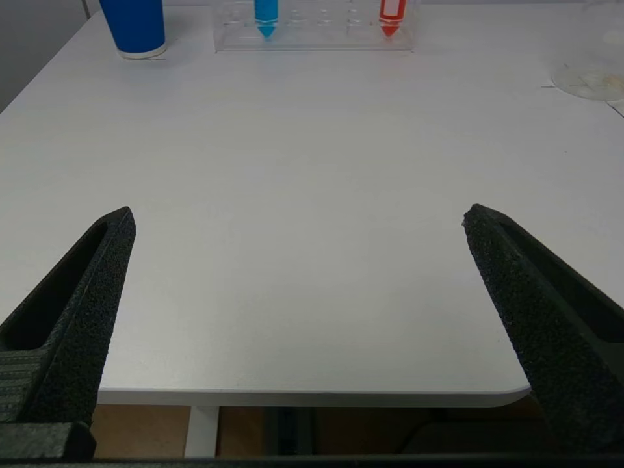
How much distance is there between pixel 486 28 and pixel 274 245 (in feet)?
1.642

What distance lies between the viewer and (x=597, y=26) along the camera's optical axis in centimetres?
48.7

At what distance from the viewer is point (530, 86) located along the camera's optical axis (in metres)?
0.476

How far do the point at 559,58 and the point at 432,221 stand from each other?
0.369 meters

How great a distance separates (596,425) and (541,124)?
1.338 ft

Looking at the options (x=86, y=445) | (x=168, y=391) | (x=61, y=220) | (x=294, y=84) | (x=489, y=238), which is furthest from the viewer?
(x=294, y=84)

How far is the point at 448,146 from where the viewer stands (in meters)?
0.383

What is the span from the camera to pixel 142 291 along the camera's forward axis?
0.253 m

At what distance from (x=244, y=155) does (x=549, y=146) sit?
27.1 cm

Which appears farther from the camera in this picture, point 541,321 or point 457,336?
point 457,336

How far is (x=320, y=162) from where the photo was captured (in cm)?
35.6

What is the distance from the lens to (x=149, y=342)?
23.0 cm

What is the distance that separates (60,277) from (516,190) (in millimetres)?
339

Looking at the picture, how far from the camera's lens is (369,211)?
31.7cm

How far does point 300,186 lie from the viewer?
33.4 cm

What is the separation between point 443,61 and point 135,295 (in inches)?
17.58

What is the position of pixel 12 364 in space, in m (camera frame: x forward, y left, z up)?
(0.067, 0.052, -0.022)

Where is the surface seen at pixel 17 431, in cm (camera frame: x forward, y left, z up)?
(5.7, 4.3, -2.9)

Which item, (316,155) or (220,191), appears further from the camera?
(316,155)

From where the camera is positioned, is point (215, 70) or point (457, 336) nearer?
point (457, 336)

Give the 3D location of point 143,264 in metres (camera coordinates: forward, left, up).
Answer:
(0.268, 0.112, -0.020)

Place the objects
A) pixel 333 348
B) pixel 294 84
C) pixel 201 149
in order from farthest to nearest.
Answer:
pixel 294 84 > pixel 201 149 > pixel 333 348

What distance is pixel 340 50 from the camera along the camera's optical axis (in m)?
0.529
